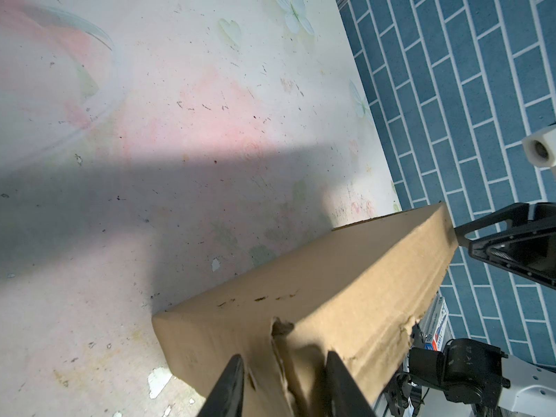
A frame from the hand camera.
I'm wondering how far pixel 86,296 is from pixel 290,370.
(A) 7.0 centimetres
(B) 11.0 centimetres
(C) 17.3 centimetres
C

Depth ordering question: pixel 12,127 in front of pixel 100,81 relative to the camera?
(A) Yes
(B) No
A

Give me the direct distance from pixel 100,81 to pixel 12,127.
(A) 26.3 centimetres
(B) 7.3 centimetres
(C) 3.8 centimetres
(D) 13.9 centimetres
B

How far is pixel 507,329 from where the picture was taken?
(A) 191.4 centimetres
(B) 58.9 centimetres
(C) 129.2 centimetres
(D) 87.3 centimetres
B

How far is pixel 149,292 from where the picture was taken?
(A) 19.6 centimetres
(B) 10.2 centimetres
A

